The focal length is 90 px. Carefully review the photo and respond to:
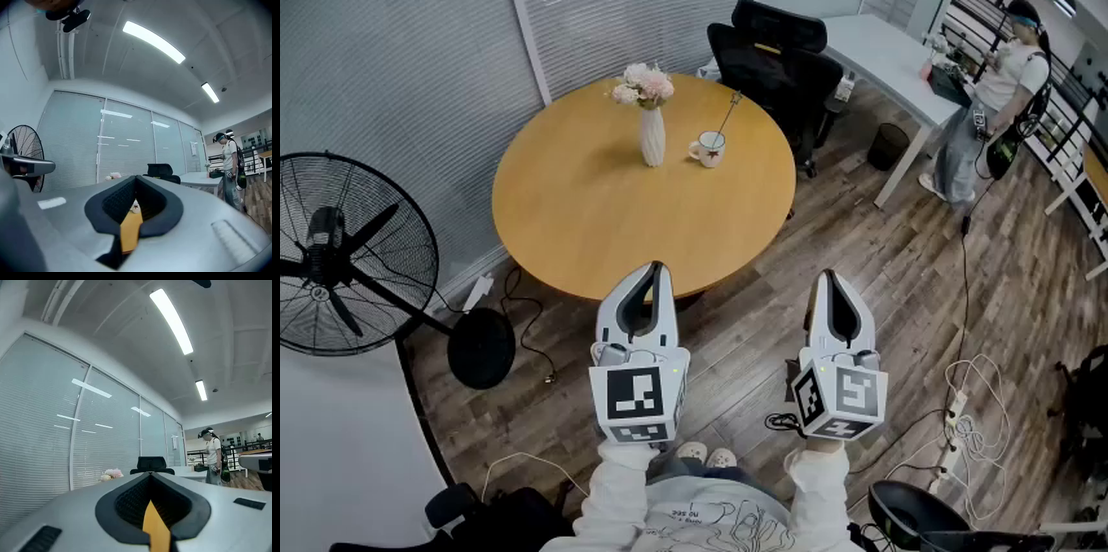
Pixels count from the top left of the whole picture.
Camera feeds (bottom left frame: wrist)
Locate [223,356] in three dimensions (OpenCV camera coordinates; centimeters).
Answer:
(275.7, -209.6, 211.0)

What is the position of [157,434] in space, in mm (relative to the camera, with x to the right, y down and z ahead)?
(540, 467, 2308)

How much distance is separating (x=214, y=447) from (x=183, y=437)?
287.8cm

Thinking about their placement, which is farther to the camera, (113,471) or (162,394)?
(162,394)

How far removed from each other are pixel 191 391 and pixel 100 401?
3.865 meters

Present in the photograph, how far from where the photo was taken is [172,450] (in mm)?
2832

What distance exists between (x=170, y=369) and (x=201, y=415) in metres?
2.825

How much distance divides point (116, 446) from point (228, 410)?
4.999 meters

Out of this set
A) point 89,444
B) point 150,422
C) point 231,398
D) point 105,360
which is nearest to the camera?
point 89,444

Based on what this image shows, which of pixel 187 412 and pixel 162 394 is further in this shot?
pixel 187 412

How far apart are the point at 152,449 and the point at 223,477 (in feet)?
5.593

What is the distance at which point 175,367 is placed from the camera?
2773 millimetres

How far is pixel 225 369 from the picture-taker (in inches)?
97.63

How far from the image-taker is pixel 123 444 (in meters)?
1.453

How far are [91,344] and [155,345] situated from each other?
1603 mm

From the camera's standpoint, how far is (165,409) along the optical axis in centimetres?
310.1

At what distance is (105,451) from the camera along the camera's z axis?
3.927 ft

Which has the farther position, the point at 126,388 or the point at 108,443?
the point at 126,388

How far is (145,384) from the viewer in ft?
8.183

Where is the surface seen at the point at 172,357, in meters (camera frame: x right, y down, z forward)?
(1.004, -1.751, 2.474)

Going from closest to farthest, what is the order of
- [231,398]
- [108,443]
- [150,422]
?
[108,443]
[150,422]
[231,398]

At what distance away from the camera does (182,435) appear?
4.230 meters

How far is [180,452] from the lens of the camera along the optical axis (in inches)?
134.98
